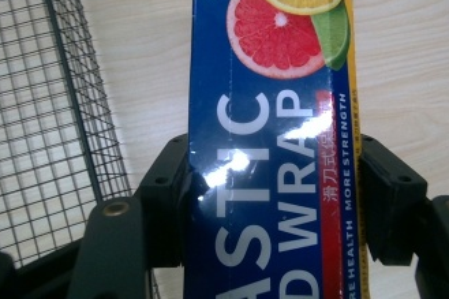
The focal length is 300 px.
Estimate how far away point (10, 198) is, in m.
0.227
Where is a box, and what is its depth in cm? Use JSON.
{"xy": [274, 243], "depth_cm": 7.8}
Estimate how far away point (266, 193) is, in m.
0.081
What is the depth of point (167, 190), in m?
0.070
